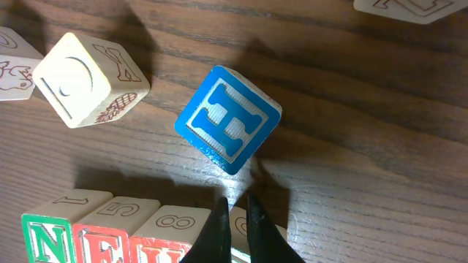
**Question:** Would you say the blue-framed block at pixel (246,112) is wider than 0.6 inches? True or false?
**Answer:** True

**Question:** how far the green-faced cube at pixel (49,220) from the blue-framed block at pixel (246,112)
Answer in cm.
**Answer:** Somewhere around 11.0 centimeters.

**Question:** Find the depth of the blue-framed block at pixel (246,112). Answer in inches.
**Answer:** Approximately 3.3 inches.

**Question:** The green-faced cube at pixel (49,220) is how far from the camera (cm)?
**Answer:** 11.3 centimeters.

